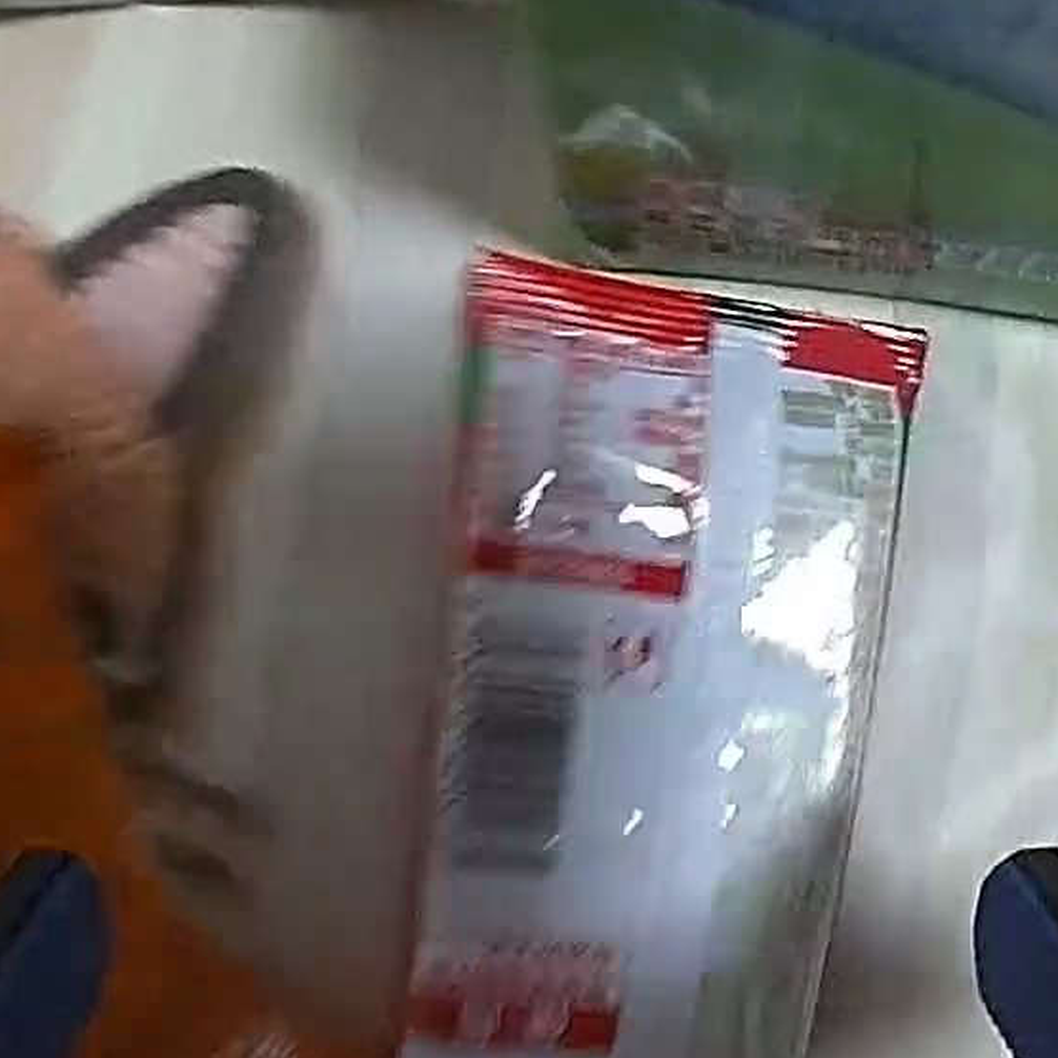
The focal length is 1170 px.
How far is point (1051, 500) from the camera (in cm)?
16.1
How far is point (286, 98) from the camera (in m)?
0.17
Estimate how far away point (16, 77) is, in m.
0.16
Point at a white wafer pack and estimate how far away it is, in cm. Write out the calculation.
Location: (681, 467)
Opposite edges: (437, 753), (854, 795)
Size in pixels = sqrt((854 - 437)**2 + (795 - 753)**2) = 419 px
True size ~ 5.3 cm
Depth = focal length * true size / size in pixels = 1170 * 5.3 / 419 = 14.8 cm
